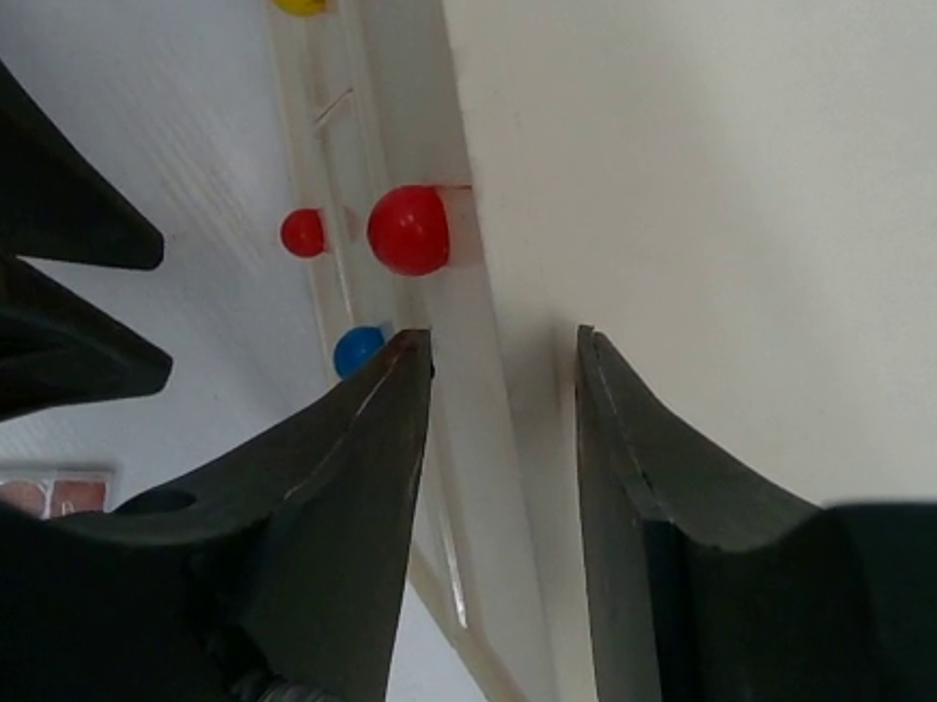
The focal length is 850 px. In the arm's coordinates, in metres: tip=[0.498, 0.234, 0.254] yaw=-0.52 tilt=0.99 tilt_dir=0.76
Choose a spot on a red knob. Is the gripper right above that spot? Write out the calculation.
Red knob: at (408, 227)
Where the gripper would land: (499, 349)
Error right in the image ≈ -0.013 m
Error up in the image ≈ 0.023 m
Image right, in the arm's axes = (cos(yaw), sin(yaw)) = (cos(-0.52), sin(-0.52)) = (0.868, -0.497)
Image up, in the arm's axes = (-sin(yaw), cos(yaw)) = (0.497, 0.868)
Move = error right · image right + error up · image up = -0.013 · (0.868, -0.497) + 0.023 · (0.497, 0.868) = (0.000, 0.026) m
New position = tip + move = (0.498, 0.234) + (0.000, 0.026) = (0.498, 0.260) m
Length of the move = √(0.000² + 0.026²) = 0.026 m
Lined up (within 0.02 m)? 0.026 ≥ 0.02, so no
